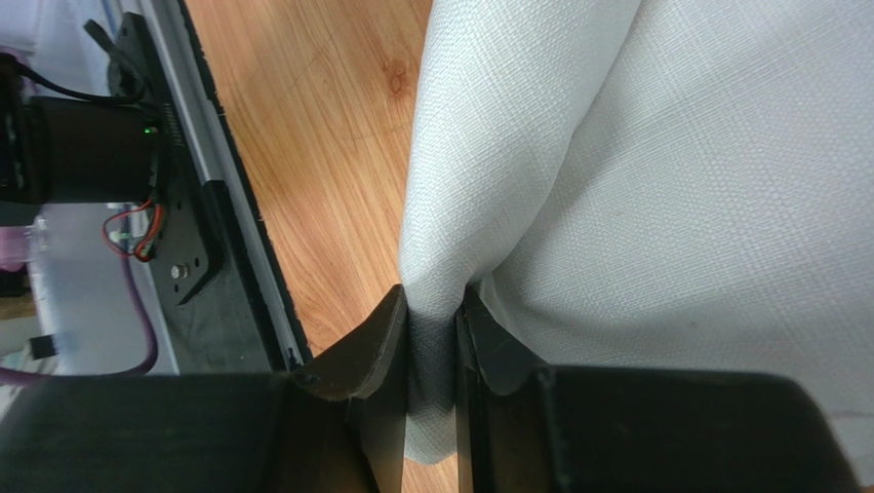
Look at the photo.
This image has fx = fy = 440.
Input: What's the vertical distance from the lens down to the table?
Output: Approx. 12.7 cm
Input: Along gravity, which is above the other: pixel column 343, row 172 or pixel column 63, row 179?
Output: Pixel column 63, row 179
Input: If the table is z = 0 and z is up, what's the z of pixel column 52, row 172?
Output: Approx. 6.7 cm
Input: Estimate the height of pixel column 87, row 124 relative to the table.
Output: Approx. 4.9 cm
